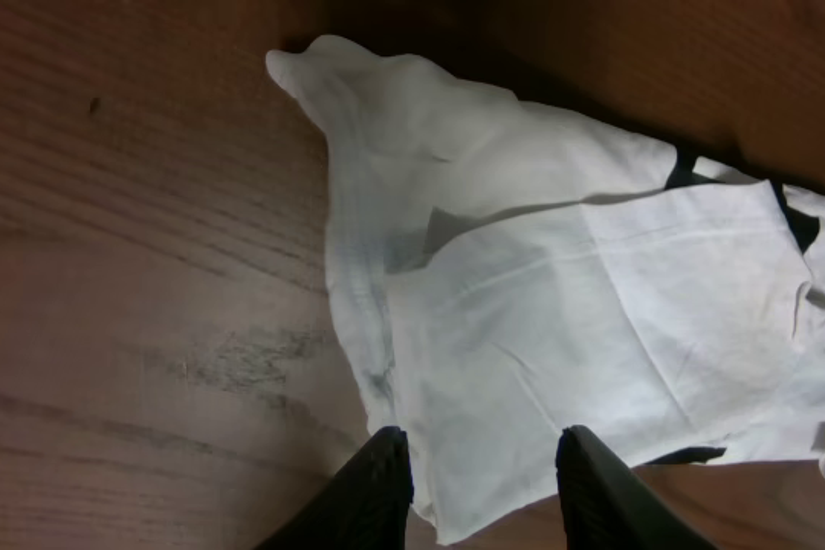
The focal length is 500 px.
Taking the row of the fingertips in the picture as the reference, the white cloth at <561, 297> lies above it.
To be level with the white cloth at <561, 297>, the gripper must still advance 11.1 centimeters.
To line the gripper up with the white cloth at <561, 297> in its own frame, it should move 3.2 centimeters to the right and 2.6 centimeters down.
